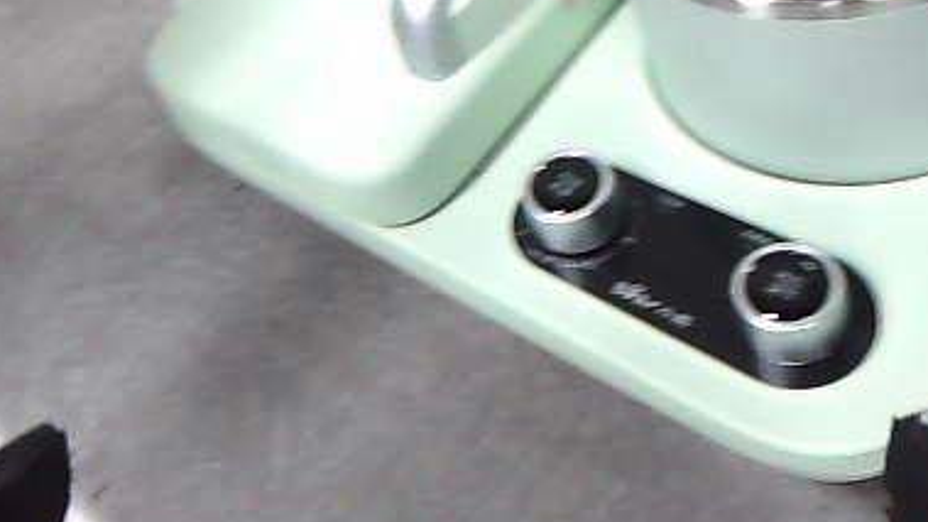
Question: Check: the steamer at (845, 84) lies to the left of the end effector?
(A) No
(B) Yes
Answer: (A)

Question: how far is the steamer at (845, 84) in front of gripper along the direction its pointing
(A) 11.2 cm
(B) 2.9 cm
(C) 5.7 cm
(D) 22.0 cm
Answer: (D)

